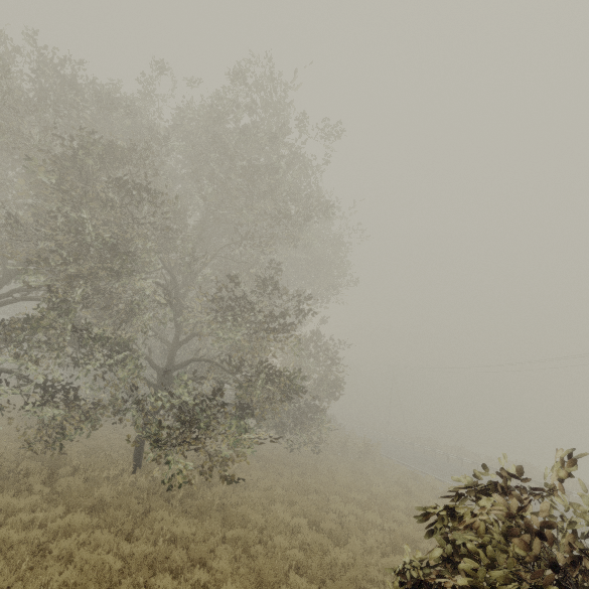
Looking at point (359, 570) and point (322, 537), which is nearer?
point (359, 570)

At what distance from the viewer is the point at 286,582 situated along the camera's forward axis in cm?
689

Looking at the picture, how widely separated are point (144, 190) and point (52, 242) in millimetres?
2762

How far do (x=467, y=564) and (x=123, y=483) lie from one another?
1027 cm

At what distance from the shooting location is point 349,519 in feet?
35.9

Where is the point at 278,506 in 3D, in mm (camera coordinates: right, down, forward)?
(-564, 7269, 10914)

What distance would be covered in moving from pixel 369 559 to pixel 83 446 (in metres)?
12.6

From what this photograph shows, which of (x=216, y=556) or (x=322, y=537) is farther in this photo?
(x=322, y=537)

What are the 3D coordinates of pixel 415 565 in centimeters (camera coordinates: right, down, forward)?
(170, 382, 452)

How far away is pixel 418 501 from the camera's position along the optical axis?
14985 mm

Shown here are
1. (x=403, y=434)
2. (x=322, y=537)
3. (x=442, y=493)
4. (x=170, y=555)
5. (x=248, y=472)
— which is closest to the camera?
(x=170, y=555)

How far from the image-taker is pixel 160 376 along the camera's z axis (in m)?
13.3

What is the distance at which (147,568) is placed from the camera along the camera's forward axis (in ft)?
20.8

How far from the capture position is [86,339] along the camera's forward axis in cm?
886

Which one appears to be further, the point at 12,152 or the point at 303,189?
the point at 303,189

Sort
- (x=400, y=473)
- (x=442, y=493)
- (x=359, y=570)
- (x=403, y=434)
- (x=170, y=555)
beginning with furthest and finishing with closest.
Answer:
(x=403, y=434) → (x=400, y=473) → (x=442, y=493) → (x=359, y=570) → (x=170, y=555)

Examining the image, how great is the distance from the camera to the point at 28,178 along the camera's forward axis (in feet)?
38.9

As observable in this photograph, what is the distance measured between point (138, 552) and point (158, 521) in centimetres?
138

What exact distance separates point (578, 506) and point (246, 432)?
8165 millimetres

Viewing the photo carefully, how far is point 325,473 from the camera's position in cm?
1657

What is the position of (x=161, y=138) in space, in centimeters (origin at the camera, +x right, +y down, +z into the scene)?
(-476, -557, 1152)

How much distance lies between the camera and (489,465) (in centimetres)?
3017
